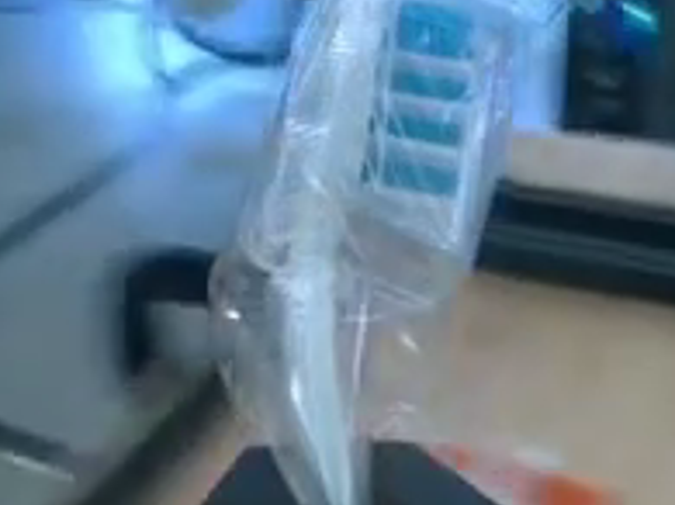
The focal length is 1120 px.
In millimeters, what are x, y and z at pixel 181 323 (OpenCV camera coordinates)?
(-78, 35, 548)

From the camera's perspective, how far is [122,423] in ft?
1.611

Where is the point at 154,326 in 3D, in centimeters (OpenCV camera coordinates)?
(-9.3, 3.7, 55.5)

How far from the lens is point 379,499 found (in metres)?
0.092

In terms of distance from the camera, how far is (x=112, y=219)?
102.19 inches

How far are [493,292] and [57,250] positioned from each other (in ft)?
6.572

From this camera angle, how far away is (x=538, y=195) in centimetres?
65.0

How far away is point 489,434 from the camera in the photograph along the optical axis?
1.618ft

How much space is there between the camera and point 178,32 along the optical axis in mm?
3363

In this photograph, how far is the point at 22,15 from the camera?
405.5 centimetres

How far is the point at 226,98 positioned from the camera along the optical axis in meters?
3.238

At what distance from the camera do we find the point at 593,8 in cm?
248.2

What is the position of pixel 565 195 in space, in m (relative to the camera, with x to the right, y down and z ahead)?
(0.127, -0.032, 0.650)
